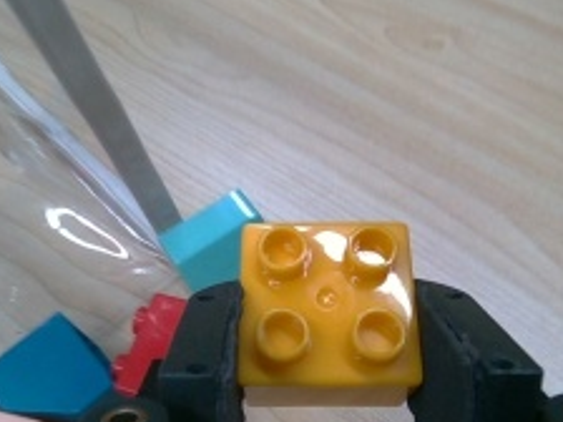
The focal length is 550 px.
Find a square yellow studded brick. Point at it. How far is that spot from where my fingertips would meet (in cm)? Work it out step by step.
Where the fingertips would meet: at (323, 319), depth: about 11.2 cm
Square yellow studded brick: at (327, 315), depth: about 9.4 cm
Ahead = object depth - fingertip depth = 9.4 - 11.2 = -1.8 cm
Right of the fingertips: about -0.1 cm
Down from the fingertips: about -0.2 cm
Straight-line distance = sqrt(ahead^2 + right^2 + down^2) = sqrt((-1.8)^2 + (-0.1)^2 + (-0.2)^2) = 1.8 cm
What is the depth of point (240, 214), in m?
0.174
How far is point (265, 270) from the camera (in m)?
0.097
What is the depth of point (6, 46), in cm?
27.0
